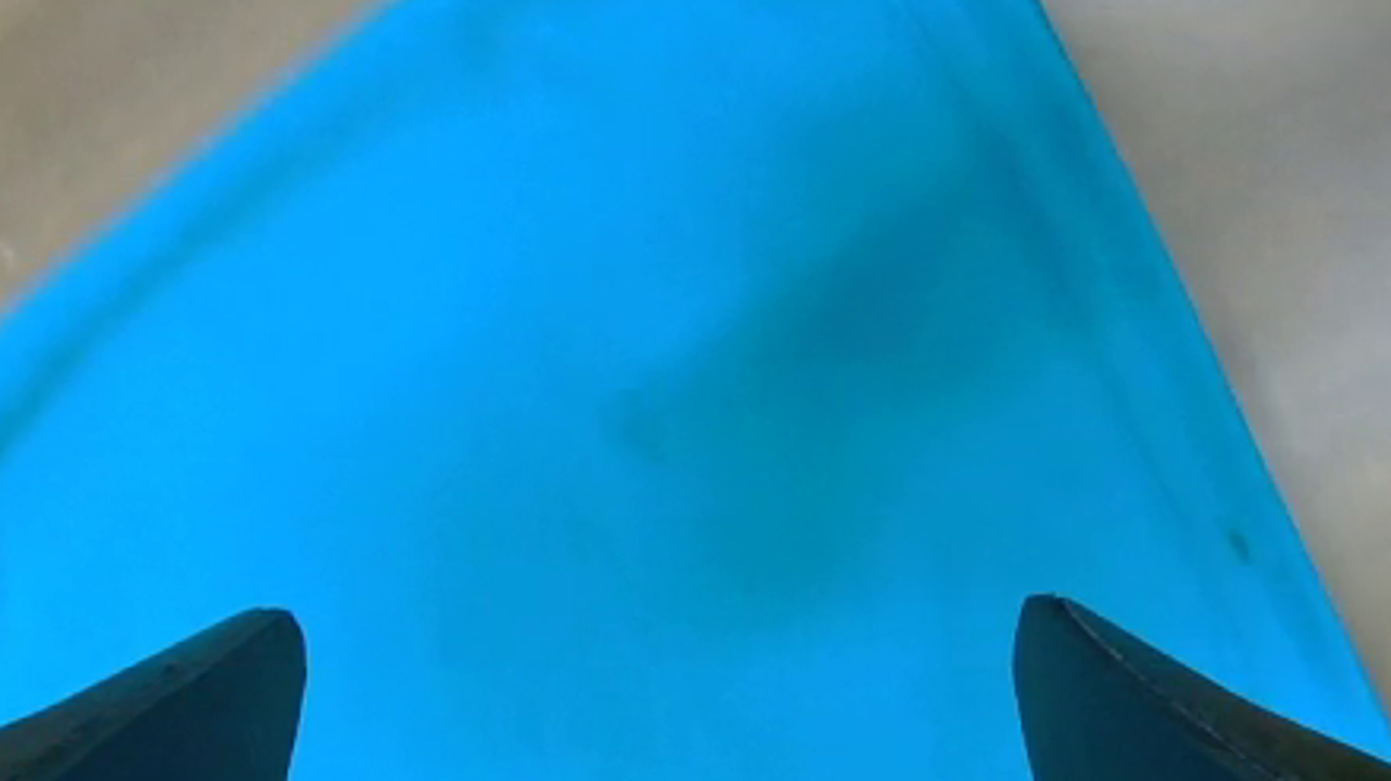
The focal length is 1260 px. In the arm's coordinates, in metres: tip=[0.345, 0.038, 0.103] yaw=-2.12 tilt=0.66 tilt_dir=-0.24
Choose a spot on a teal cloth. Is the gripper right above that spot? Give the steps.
Teal cloth: pixel (668, 330)
Where the gripper would land: (765, 479)
Gap right in the picture ≈ -0.017 m
Gap up in the picture ≈ 0.026 m
Picture right, in the arm's axes = (cos(yaw), sin(yaw)) = (cos(-2.12), sin(-2.12)) = (-0.522, -0.853)
Picture up, in the arm's axes = (-sin(yaw), cos(yaw)) = (0.853, -0.522)
Move = gap right * picture right + gap up * picture up = -0.017 * (-0.522, -0.853) + 0.026 * (0.853, -0.522) = (0.031, 0.001) m
Target = tip + move = (0.345, 0.038) + (0.031, 0.001) = (0.376, 0.039) m
Distance to move = sqrt(0.031^2 + 0.001^2) = 0.031 m
Lined up (within 0.02 m)? 0.031 >= 0.02, so no
